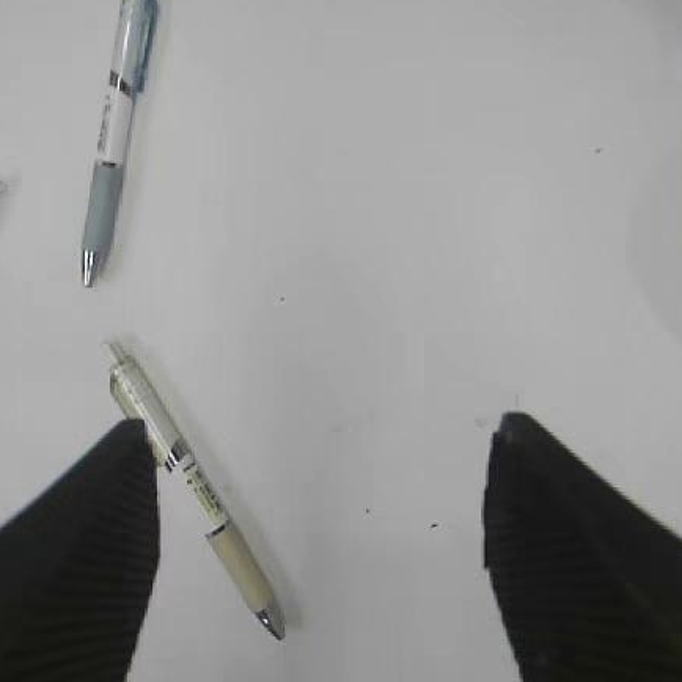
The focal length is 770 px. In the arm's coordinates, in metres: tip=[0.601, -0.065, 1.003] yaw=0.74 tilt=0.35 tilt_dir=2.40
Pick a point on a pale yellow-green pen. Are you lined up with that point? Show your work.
Pale yellow-green pen: at (132, 392)
Spot straight below the gripper: (326, 293)
Error right in the picture ≈ -0.083 m
Error up in the picture ≈ -0.042 m
Picture right, in the arm's axes = (cos(yaw), sin(yaw)) = (cos(0.74), sin(0.74)) = (0.738, 0.674)
Picture up, in the arm's axes = (-sin(yaw), cos(yaw)) = (-0.674, 0.738)
Move = error right * picture right + error up * picture up = -0.083 * (0.738, 0.674) + (-0.042) * (-0.674, 0.738) = (-0.033, -0.087) m
Goal = tip + move = (0.601, -0.065) + (-0.033, -0.087) = (0.568, -0.152) m
Length of the move = sqrt((-0.033)^2 + (-0.087)^2) = 0.093 m
Lined up (within 0.02 m)? 0.093 >= 0.02, so no
